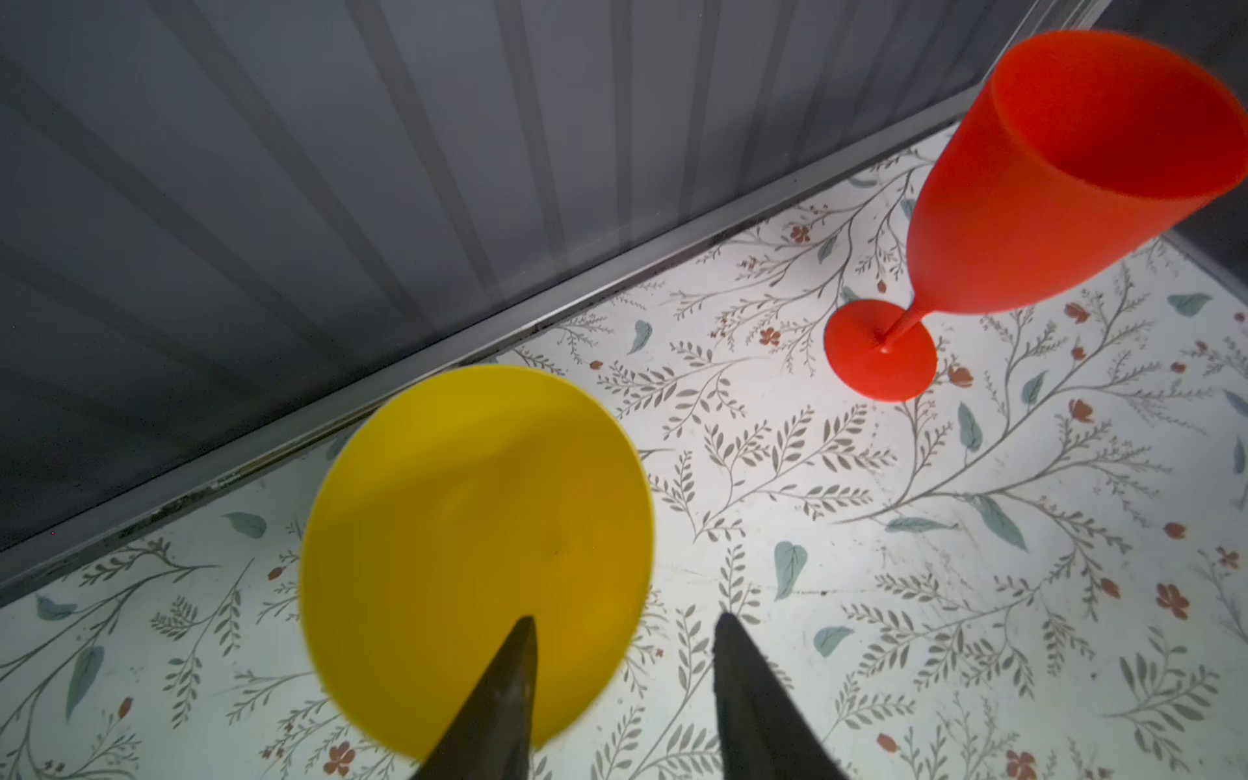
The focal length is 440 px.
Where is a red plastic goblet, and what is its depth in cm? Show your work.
Position in the image: (1098, 142)
Edges: (962, 122), (1070, 287)
Span in the image = sqrt((1070 - 962)^2 + (287 - 122)^2) = 197 px
Physical span ≈ 7.5 cm
Distance from the camera = focal length * physical span / span in the image = 440 * 7.5 / 197 = 16.8 cm
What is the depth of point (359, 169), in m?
0.217
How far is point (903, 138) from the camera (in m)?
0.385
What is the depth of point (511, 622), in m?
0.136
